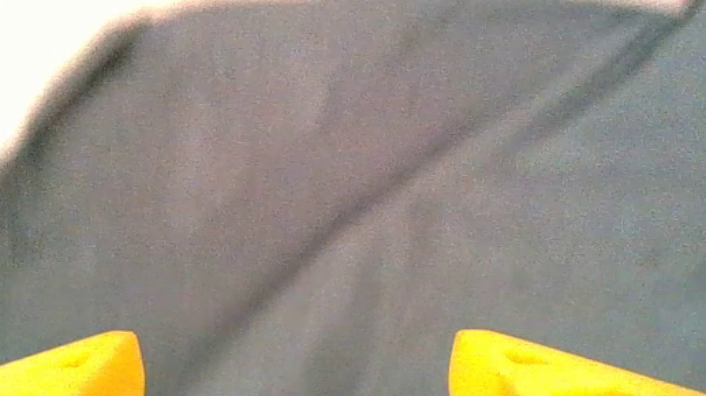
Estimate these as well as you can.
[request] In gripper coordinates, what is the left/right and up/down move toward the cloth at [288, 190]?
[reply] left 2 mm and down 41 mm
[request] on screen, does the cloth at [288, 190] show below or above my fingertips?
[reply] above
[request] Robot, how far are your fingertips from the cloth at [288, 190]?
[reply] 141 mm
